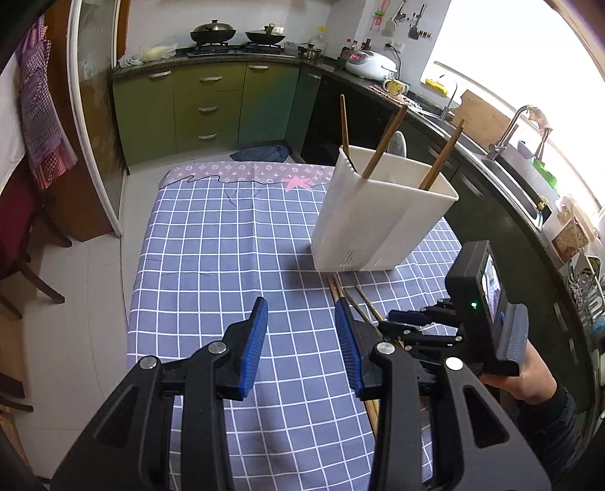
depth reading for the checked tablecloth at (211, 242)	30.3 cm.
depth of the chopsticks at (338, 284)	30.1 cm.
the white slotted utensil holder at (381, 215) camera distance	22.5 cm.
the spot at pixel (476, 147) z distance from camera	85.1 cm.
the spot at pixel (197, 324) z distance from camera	23.2 cm.
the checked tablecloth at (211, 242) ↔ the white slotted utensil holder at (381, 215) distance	22.0 cm.
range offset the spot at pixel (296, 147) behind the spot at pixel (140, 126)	59.9 cm.
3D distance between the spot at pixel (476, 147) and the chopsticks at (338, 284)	115.3 cm.
